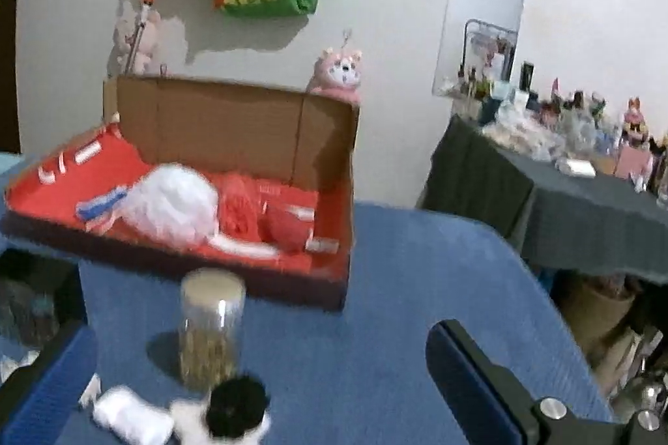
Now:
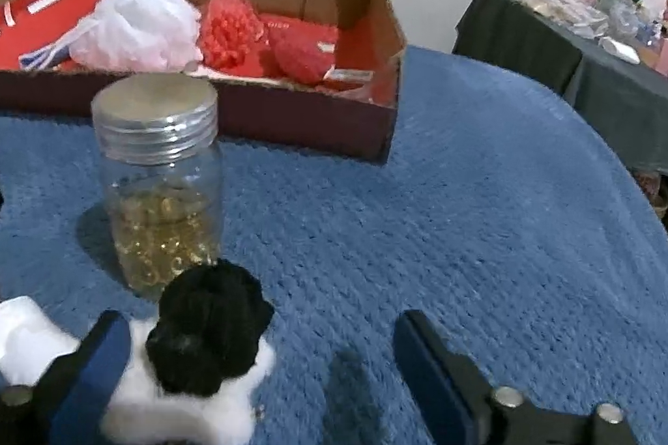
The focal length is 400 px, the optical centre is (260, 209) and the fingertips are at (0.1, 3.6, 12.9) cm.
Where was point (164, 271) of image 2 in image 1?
[209, 377]
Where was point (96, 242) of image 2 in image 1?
[159, 357]
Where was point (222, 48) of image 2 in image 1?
[232, 220]
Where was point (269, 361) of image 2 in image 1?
[267, 425]
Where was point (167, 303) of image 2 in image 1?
[215, 393]
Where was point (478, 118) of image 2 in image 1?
[417, 271]
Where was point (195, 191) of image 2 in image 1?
[230, 336]
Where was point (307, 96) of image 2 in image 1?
[292, 278]
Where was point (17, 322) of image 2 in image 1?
[125, 400]
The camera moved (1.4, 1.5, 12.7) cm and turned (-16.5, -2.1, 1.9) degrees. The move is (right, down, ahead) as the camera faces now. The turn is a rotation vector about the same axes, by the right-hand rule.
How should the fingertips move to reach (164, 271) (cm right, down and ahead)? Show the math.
Match in image 1: (209, 377)
Lens distortion: small
With the camera's turn undone = (209, 377) rotated by (16.5, 2.1, -1.9) degrees = (230, 254)
Shift in x = 230 - 164 = 66 px
Pixels from centre = 230 - 260 = -30 px
Depth = (focal length * move right - pixels from centre * move ahead) / shift = (400 * 1.4 - (-30) * 12.7) / 66 = (560 - (-381)) / 66 = 941 / 66 = 14.3 cm
Right of the camera = (x - centre x) * depth / focal length = (164 - 260) * 14.3 / 400 = -3.4 cm
Down from the camera = (y - centre y) * depth / focal length = (271 - 209) * 14.3 / 400 = 2.2 cm
Offset = (right, down, depth) - fingertips = (-3.4, 2.2, 14.3) - (0.1, 3.6, 12.9) = (-3.5, -1.4, 1.4) cm
Would closing now pinch that exact spot? no
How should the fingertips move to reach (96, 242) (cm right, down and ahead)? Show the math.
Match in image 1: (159, 357)
Lens distortion: small
With the camera's turn undone = (159, 357) rotated by (16.5, 2.1, -1.9) degrees = (183, 238)
Shift in x = 183 - 96 = 87 px
Pixels from centre = 183 - 260 = -77 px
Depth = (focal length * move right - pixels from centre * move ahead) / shift = (400 * 1.4 - (-77) * 12.7) / 87 = (560 - (-977.9)) / 87 = 1537.9 / 87 = 17.7 cm
Right of the camera ~ -7.8 cm
Down from the camera ~ 1.6 cm
Offset = (right, down, depth) - fingertips = (-7.8, 1.6, 17.7) - (0.1, 3.6, 12.9) = (-7.9, -2.0, 4.8) cm
Would closing now pinch that exact spot? no
